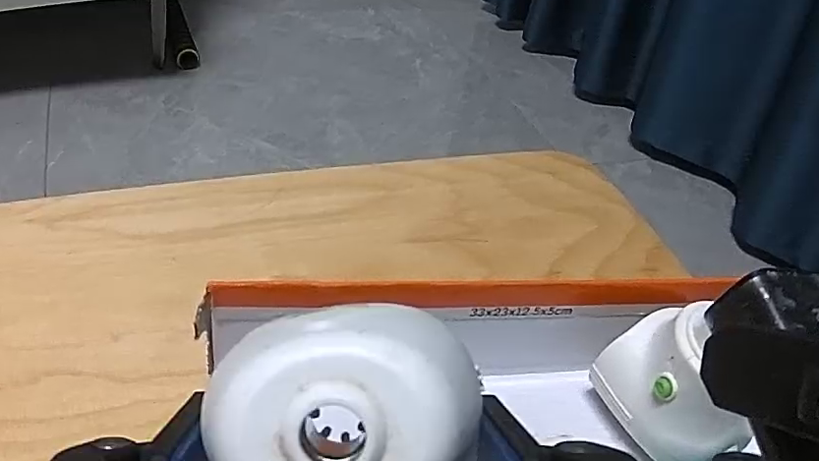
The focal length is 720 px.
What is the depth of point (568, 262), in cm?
34.0
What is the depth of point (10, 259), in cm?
29.0
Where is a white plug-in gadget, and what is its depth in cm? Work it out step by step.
Pixel: (341, 422)
Endpoints: (210, 460), (475, 460)
Apparent size = 475 - 210 = 265 px
Real size: about 4.2 cm
Depth = focal length * real size / apparent size = 720 * 4.2 / 265 = 11.4 cm
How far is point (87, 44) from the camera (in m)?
1.278
